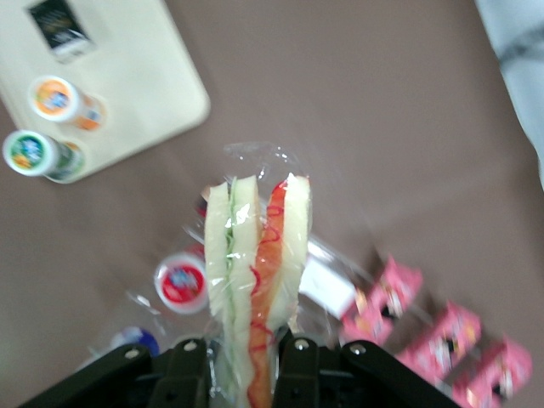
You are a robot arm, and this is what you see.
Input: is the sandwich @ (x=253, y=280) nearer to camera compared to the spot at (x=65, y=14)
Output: yes
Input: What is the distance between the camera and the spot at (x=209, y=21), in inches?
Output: 19.1 inches.
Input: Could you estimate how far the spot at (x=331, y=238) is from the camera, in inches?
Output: The depth is 19.9 inches.
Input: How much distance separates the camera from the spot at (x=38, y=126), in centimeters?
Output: About 47.7 centimeters.
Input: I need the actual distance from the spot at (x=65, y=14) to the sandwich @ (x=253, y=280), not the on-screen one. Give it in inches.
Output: 20.3 inches or so.
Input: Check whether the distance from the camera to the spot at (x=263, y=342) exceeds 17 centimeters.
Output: no
